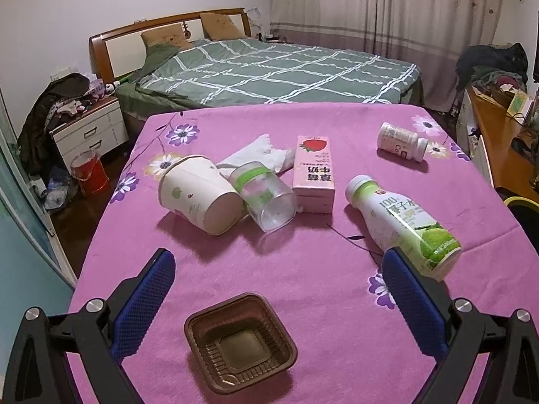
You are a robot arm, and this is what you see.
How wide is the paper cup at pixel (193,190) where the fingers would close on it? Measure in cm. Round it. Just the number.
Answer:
7
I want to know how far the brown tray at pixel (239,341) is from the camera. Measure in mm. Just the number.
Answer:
182
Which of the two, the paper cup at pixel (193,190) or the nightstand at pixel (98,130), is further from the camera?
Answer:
nightstand
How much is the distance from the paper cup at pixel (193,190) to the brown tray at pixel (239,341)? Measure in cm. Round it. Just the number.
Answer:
16
